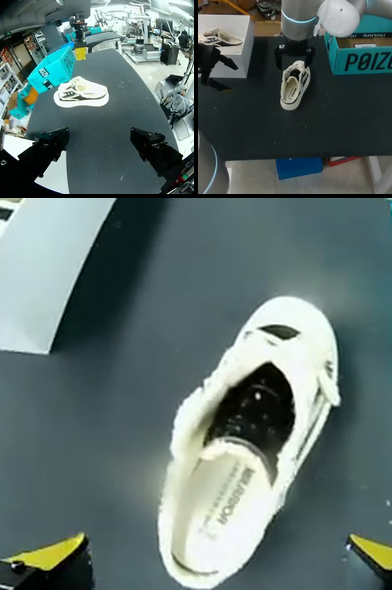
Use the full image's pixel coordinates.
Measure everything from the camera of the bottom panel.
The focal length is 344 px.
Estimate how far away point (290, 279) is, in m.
0.344
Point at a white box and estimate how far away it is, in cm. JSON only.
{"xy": [25, 234], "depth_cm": 24.0}
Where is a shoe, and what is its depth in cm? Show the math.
Position in the image: (245, 454)
Edges: (181, 407), (297, 471)
Size in pixels = √((297 − 181)² + (471 − 407)²) = 132 px
True size ≈ 8.2 cm
Distance from the camera = focal length × true size / size in pixels = 344 × 8.2 / 132 = 21.4 cm
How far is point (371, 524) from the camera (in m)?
0.291
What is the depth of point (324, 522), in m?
0.293
